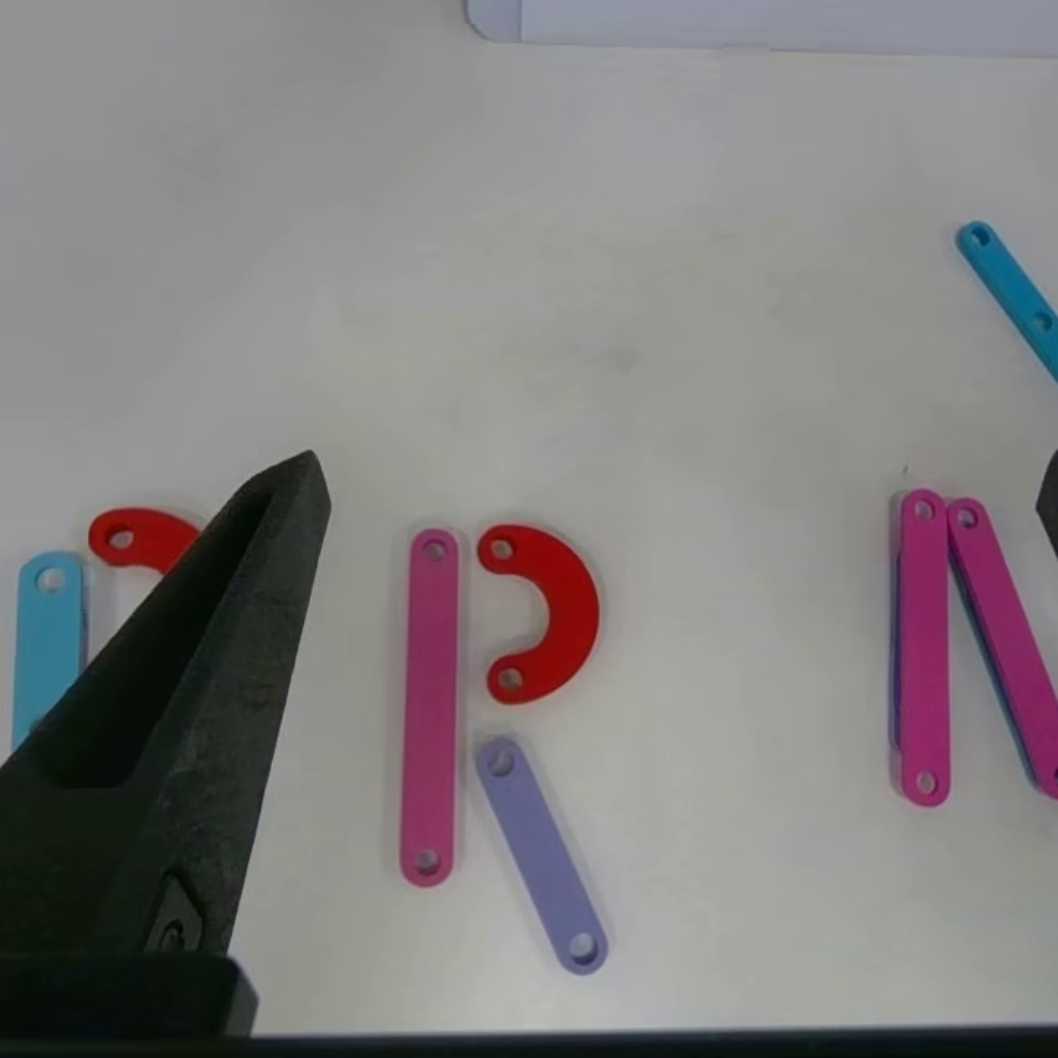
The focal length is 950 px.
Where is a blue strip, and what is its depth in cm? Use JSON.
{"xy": [1030, 313], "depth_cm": 45.2}
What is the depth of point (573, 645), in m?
0.363
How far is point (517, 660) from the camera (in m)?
0.358
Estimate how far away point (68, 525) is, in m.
0.345
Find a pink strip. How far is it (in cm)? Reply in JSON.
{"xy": [429, 758], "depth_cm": 34.1}
